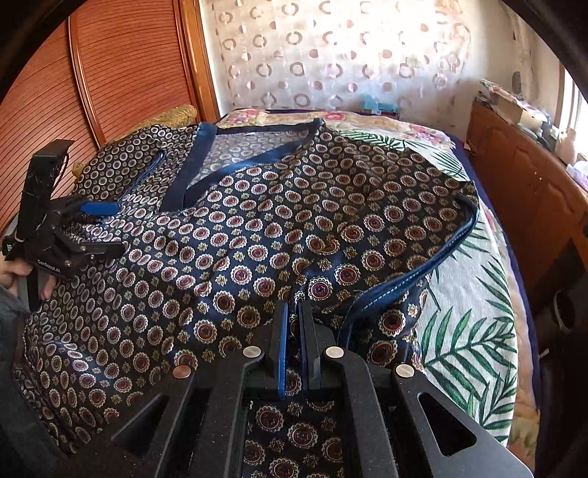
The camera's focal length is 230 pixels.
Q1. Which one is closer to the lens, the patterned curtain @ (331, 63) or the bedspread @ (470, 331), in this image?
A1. The bedspread.

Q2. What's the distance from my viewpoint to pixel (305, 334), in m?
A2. The depth is 0.088 meters.

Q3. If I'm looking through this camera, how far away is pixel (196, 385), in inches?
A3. Roughly 2.5 inches from the viewpoint.

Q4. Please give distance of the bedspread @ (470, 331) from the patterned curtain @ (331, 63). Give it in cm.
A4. About 210.1 centimeters apart.

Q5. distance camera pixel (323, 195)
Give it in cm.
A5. Approximately 20.3 centimeters.

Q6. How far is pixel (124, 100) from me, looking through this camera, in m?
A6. About 0.660 meters.

